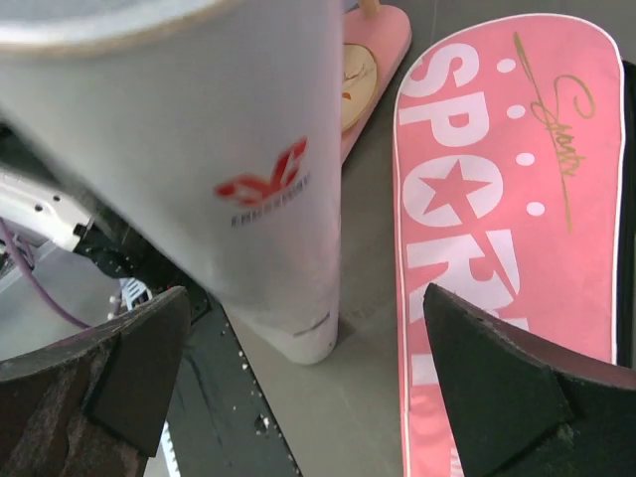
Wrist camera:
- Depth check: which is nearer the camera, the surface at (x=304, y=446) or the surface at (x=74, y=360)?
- The surface at (x=74, y=360) is nearer.
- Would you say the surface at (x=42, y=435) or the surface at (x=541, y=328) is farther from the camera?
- The surface at (x=541, y=328) is deeper.
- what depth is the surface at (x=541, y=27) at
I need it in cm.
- 46.3 cm or so.
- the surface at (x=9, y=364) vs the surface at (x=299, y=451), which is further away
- I'd go with the surface at (x=299, y=451).
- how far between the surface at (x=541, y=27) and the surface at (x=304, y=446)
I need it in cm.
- Roughly 54.2 cm in a straight line.
